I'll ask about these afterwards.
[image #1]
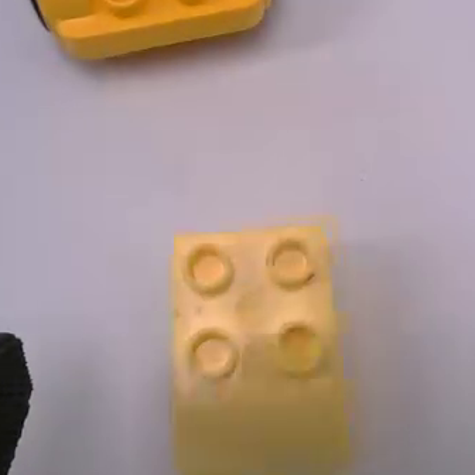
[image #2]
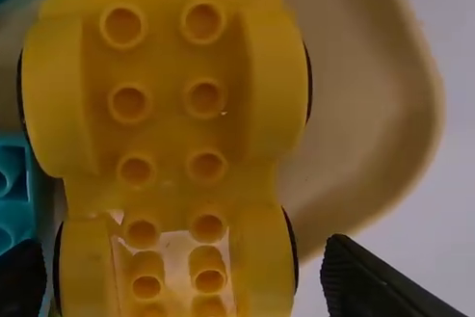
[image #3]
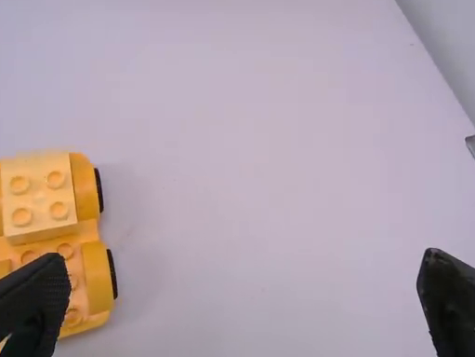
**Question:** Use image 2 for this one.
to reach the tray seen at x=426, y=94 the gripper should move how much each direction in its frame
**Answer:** That's 6.6 cm right, 3.5 cm up and 2.4 cm forward.

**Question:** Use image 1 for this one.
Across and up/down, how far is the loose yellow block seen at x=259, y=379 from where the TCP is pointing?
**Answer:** Slide 0.6 cm left and 0.8 cm down.

